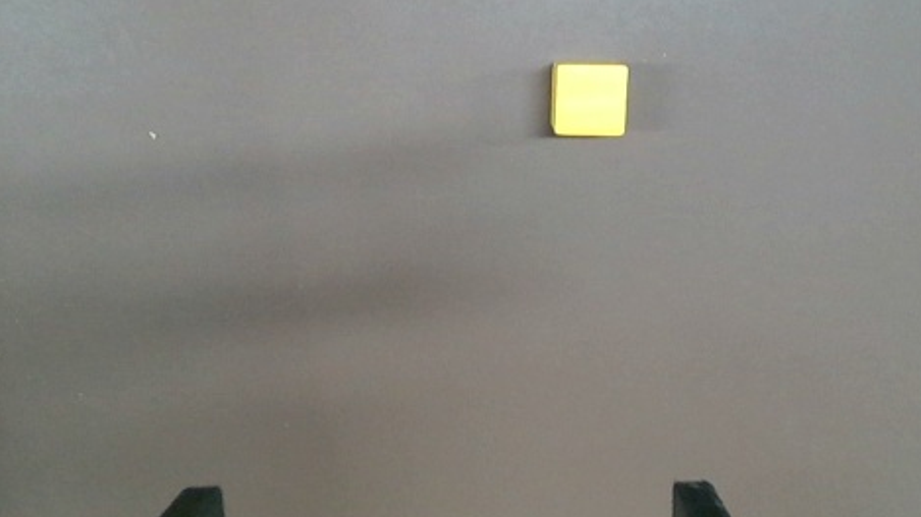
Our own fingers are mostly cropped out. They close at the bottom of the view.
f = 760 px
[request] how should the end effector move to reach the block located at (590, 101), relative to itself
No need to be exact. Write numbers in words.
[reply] eight centimetres right, ten centimetres up and thirty-nine centimetres forward
